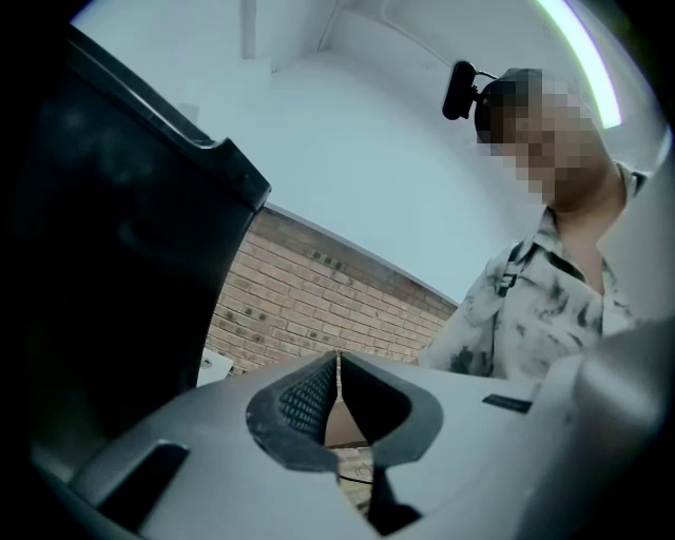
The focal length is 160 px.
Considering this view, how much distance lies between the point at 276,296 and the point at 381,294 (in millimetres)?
617

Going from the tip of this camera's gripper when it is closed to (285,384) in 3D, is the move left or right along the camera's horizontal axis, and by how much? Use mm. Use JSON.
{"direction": "left", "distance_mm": 32}

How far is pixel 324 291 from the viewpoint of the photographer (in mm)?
865

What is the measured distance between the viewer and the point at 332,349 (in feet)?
2.865

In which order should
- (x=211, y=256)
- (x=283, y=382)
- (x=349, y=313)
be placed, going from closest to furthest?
(x=283, y=382) < (x=211, y=256) < (x=349, y=313)

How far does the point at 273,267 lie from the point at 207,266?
2.364 ft

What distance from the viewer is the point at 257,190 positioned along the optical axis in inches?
4.67

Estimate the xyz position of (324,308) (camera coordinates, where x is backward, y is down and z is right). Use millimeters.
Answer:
(-864, 208, -73)

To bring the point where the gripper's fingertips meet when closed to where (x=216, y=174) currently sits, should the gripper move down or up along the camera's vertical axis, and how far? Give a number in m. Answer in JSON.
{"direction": "up", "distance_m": 0.120}

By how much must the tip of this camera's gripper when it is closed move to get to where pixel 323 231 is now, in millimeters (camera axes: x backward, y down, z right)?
(-651, -247, -78)

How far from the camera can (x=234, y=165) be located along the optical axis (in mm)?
92

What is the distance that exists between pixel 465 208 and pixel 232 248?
163.7 cm

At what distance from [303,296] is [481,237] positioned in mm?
1649

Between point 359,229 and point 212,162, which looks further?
point 359,229

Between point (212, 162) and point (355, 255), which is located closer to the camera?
point (212, 162)

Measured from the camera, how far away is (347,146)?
77.9cm

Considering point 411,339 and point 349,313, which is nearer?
point 349,313

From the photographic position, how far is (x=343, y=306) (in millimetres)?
897

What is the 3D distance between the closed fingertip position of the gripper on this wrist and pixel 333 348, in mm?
865

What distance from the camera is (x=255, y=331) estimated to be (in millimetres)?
751

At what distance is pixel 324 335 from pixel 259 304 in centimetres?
39.1

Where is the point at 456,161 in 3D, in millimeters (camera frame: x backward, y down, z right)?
(-1089, -1006, 1090)

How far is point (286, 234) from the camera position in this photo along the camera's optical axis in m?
0.806

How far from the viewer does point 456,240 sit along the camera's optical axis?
1.054 m

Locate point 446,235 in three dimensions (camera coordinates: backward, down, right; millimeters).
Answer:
(-1017, -259, 797)

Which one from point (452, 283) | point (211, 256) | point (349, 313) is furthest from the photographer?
point (452, 283)

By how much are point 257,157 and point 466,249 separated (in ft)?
5.194
